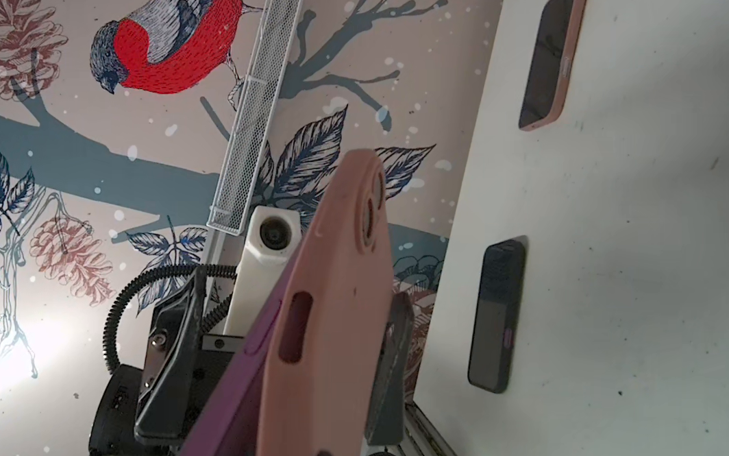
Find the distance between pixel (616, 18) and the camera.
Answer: 18.4 in
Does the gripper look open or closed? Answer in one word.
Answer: Closed
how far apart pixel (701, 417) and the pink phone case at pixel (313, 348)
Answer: 11.2 in
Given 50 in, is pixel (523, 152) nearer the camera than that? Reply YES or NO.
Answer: YES
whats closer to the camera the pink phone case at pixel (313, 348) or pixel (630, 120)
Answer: the pink phone case at pixel (313, 348)
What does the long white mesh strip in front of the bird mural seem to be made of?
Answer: It seems to be made of perforated metal.
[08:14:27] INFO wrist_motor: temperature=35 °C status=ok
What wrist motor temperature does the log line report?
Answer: 35 °C
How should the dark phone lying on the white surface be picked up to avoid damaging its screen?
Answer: Gently, by its edges
